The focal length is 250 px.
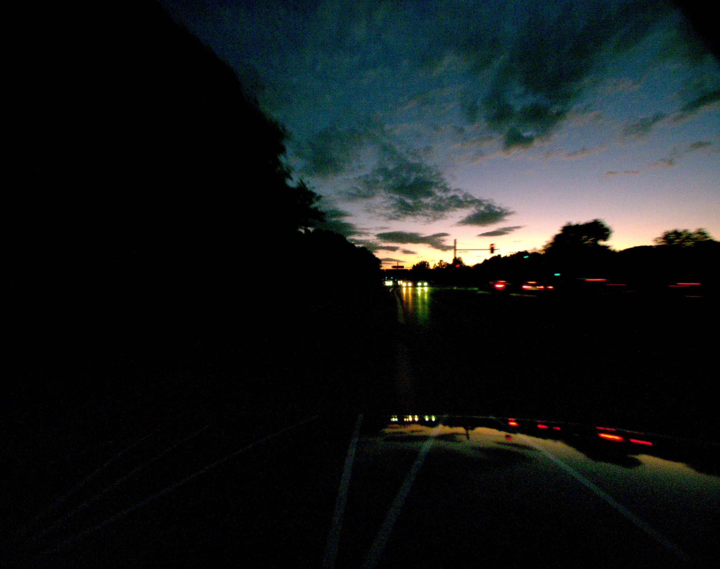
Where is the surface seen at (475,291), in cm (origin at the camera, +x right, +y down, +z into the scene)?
(1222, 50, 2718)

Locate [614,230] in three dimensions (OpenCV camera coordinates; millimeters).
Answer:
(40459, -9141, 40412)

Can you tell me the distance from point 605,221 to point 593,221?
1734mm

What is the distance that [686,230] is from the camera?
1979 inches

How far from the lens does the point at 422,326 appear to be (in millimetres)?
9013

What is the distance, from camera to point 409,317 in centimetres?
1126

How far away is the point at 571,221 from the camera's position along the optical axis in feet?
138

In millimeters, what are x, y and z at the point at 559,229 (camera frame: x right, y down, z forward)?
(40264, -11785, 51391)

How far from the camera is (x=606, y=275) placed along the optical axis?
42464 mm

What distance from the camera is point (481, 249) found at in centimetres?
3543

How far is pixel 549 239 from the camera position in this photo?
178ft

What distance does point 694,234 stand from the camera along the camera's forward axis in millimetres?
48962

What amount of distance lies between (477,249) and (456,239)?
10.8 feet

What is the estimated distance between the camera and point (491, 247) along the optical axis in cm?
3499
